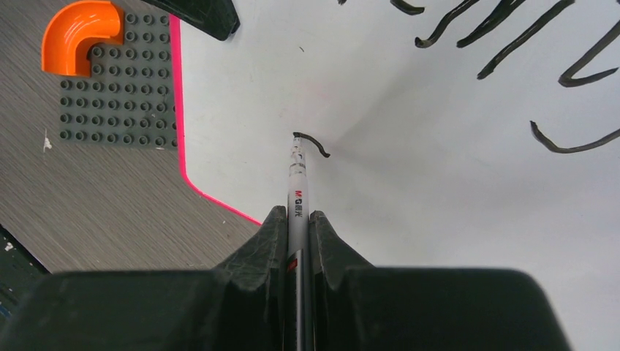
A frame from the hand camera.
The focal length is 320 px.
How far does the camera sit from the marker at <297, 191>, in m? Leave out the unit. 0.152
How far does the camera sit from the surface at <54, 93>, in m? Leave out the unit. 0.313
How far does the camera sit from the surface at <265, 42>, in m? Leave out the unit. 0.147
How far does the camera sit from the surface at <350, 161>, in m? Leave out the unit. 0.186
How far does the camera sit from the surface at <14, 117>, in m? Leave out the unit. 0.318
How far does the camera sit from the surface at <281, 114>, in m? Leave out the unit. 0.178
